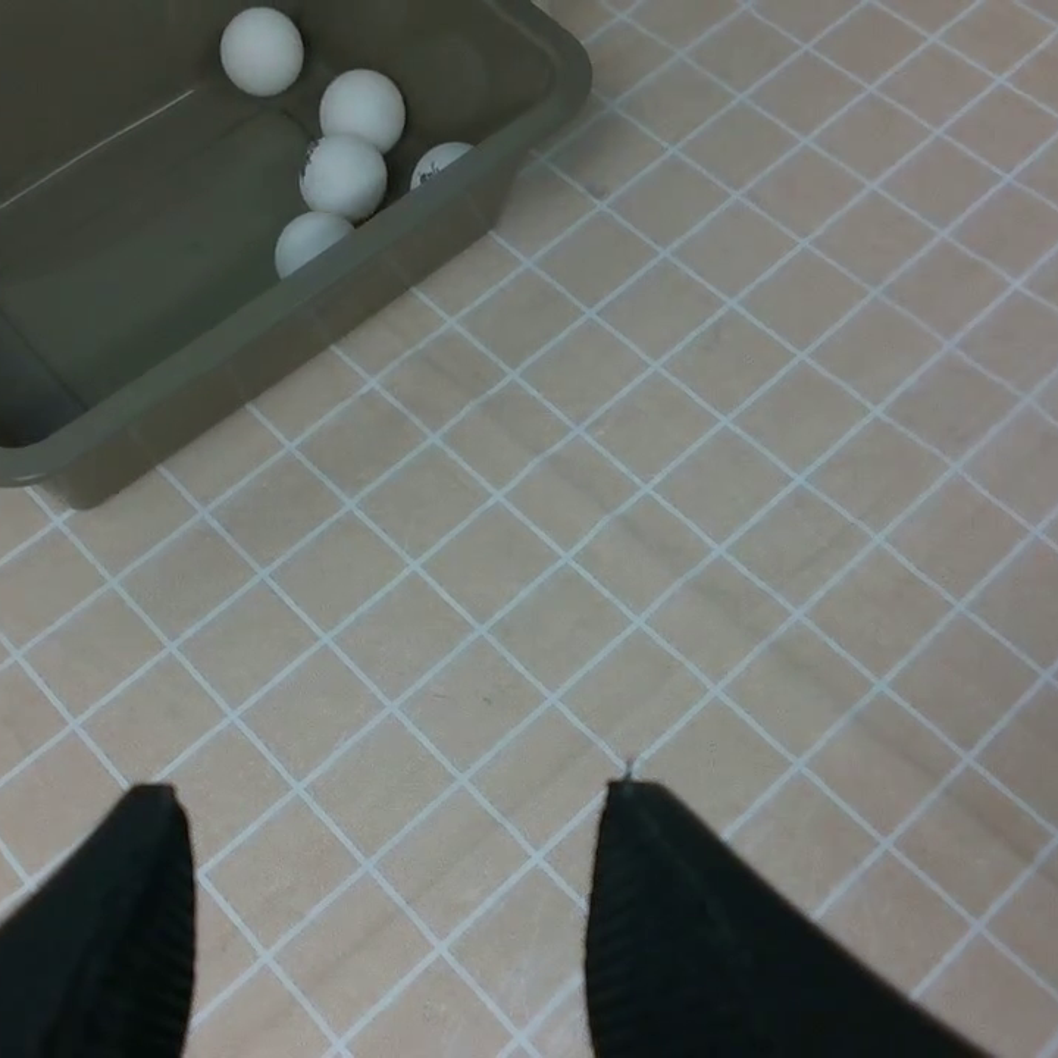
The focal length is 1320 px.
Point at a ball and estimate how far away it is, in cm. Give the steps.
Location: (259, 49)
Endpoints: (221, 52), (303, 52)
Span in the image = 303 - 221 = 82 px
Actual span ≈ 4.0 cm
Distance = focal length * actual span / span in the image = 1320 * 4.0 / 82 = 64.4 cm
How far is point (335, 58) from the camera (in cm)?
65.9
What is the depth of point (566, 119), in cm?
52.7
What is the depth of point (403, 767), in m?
0.498
